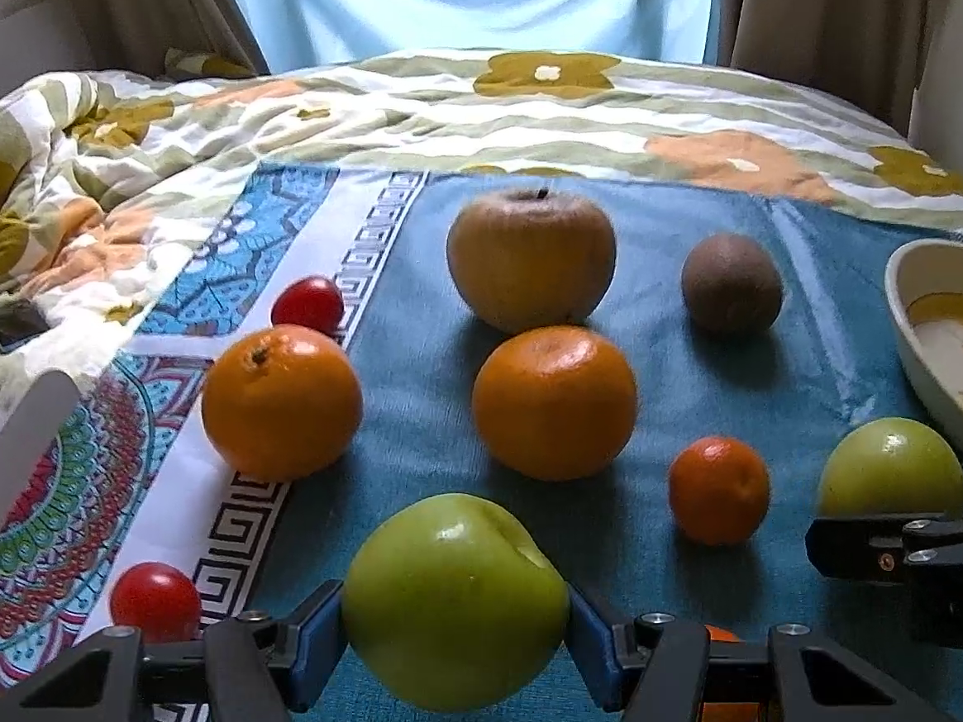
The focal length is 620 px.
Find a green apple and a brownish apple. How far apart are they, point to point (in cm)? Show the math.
Green apple: at (456, 600), depth ≈ 12.1 cm
Brownish apple: at (531, 261), depth ≈ 23.4 cm
Offset in the image plane ≈ 10.9 cm
Depth offset = 23.4 - 12.1 = 11.3 cm
Straight-line distance = √(offset in the image plane² + depth offset²) = √(10.9² + 11.3²) = 15.7 cm
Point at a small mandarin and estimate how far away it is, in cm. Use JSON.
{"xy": [718, 490], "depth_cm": 18.1}
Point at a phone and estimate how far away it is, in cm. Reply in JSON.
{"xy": [18, 323], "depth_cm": 65.4}
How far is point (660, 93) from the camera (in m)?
0.911
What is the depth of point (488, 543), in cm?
12.7
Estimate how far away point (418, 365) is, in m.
0.264
